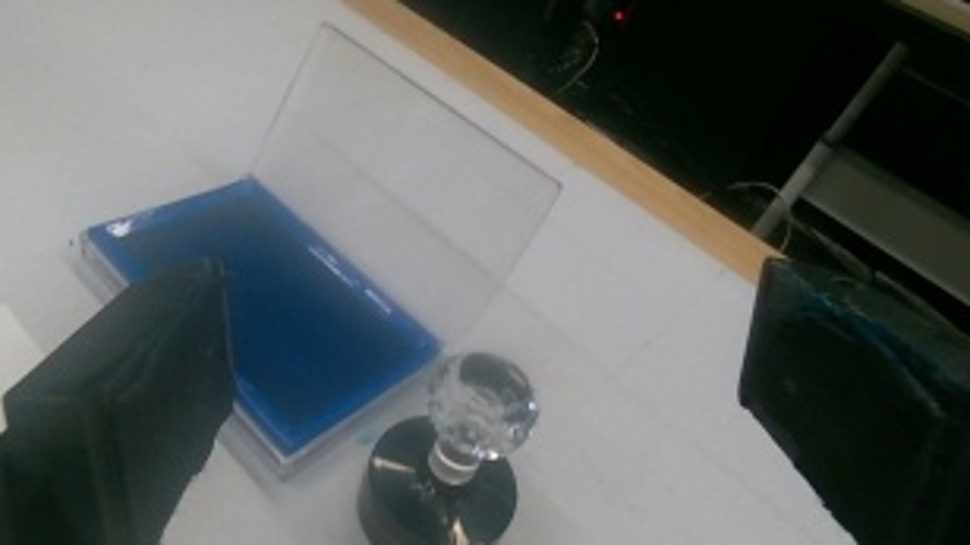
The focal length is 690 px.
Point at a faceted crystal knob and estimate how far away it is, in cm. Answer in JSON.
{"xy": [483, 398], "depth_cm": 19.9}
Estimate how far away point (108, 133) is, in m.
0.356
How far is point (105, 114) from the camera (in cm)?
36.7
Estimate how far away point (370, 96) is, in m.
0.302
